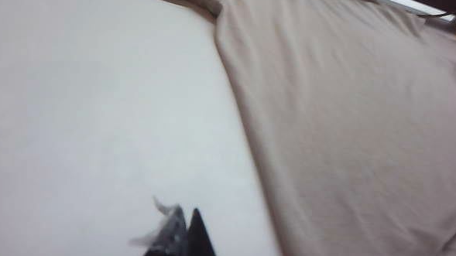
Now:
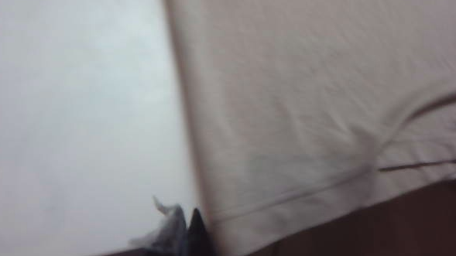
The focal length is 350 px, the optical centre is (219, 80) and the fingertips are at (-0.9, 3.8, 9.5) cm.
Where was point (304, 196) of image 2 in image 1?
out of view
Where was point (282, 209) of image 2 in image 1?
out of view
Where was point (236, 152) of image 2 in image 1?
[312, 234]
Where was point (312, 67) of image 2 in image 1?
[365, 176]
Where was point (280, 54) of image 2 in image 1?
[336, 162]
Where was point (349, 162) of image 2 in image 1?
out of view
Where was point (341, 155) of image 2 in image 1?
[406, 252]
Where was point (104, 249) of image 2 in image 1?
out of view
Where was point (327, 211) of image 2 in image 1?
out of view
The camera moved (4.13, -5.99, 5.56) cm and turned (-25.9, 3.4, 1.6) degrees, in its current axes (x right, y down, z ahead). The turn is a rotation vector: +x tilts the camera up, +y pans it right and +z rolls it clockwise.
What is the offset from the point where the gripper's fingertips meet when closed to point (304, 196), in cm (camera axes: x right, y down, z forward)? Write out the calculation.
In image 1: out of view, so can't triangulate
Depth by eye ≈ 22.8 cm
Right of the camera = (x − centre x) × depth ÷ focal length = (304 − 219) × 22.8 ÷ 350 = 5.5 cm
Down from the camera = (y − centre y) × depth ÷ focal length = (196 − 80) × 22.8 ÷ 350 = 7.6 cm
Offset = (right, down, depth) − fingertips = (5.5, 7.6, 22.8) − (-0.9, 3.8, 9.5) = (6.4, 3.8, 13.3) cm
Between the fingers? no
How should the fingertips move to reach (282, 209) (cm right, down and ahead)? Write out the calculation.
In image 1: out of view, so can't triangulate
Depth by eye ≈ 21.8 cm
Right of the camera = (x − centre x) × depth ÷ focal length = (282 − 219) × 21.8 ÷ 350 = 3.9 cm
Down from the camera = (y − centre y) × depth ÷ focal length = (209 − 80) × 21.8 ÷ 350 = 8.0 cm
Offset = (right, down, depth) − fingertips = (3.9, 8.0, 21.8) − (-0.9, 3.8, 9.5) = (4.8, 4.2, 12.3) cm
Between the fingers? no
